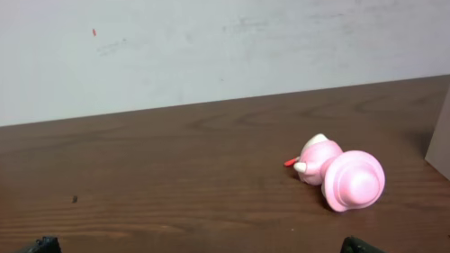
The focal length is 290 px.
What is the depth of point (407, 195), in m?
0.324
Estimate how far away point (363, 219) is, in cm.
30.6
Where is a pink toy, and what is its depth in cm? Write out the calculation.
Location: (349, 174)
Edges: (308, 141), (374, 202)
Size in the image = √((374 − 308)² + (202 − 141)²) = 90 px
Physical size ≈ 9.6 cm
Distance = focal length × physical size / size in the image = 290 × 9.6 / 90 = 30.9 cm
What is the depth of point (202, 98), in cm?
61.2
